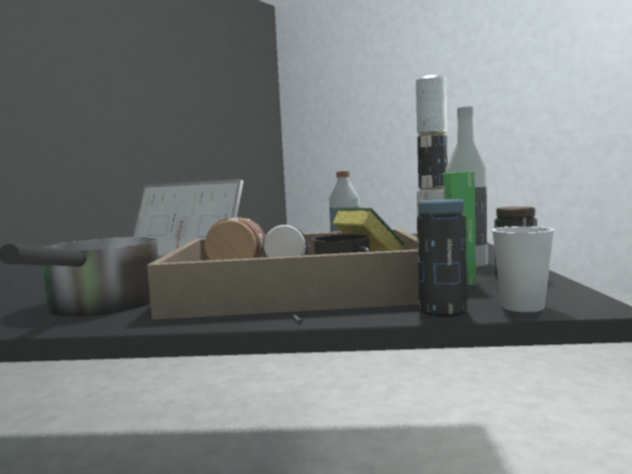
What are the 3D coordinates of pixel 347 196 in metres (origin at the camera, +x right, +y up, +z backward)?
(0.069, 0.089, -1.084)

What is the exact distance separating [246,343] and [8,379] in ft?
6.880

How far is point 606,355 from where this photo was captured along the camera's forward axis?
211.1 cm

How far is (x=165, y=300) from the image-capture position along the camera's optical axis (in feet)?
2.230

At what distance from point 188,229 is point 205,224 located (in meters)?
0.050

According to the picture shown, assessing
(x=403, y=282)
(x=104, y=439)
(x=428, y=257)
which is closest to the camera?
(x=428, y=257)

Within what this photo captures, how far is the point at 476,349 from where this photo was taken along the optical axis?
2272 mm

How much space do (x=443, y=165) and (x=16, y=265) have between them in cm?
107.2

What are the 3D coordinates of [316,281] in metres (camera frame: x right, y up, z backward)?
(0.001, -0.061, -0.682)

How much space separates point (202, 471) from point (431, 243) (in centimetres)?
113.7

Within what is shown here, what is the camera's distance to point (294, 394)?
189.3cm

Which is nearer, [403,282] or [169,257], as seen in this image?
[403,282]

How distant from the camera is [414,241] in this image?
798 millimetres

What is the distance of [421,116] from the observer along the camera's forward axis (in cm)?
108.8

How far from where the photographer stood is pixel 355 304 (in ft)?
2.253

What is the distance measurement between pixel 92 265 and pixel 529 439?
4.458 ft

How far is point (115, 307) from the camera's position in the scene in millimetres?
728

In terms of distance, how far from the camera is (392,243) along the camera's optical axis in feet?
2.690

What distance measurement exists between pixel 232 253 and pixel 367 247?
0.691 ft

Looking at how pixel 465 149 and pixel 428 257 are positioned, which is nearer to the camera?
pixel 428 257

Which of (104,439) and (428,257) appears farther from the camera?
(104,439)

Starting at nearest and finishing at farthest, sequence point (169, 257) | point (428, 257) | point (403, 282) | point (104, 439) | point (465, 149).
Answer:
point (428, 257), point (403, 282), point (169, 257), point (465, 149), point (104, 439)

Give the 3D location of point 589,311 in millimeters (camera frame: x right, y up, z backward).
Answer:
(338, -93, -612)
